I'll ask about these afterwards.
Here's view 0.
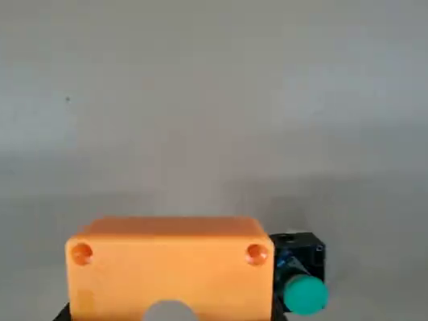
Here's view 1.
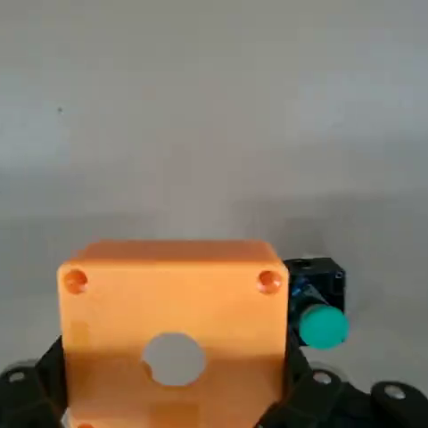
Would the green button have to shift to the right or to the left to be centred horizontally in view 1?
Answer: left
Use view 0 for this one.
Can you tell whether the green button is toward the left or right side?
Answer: right
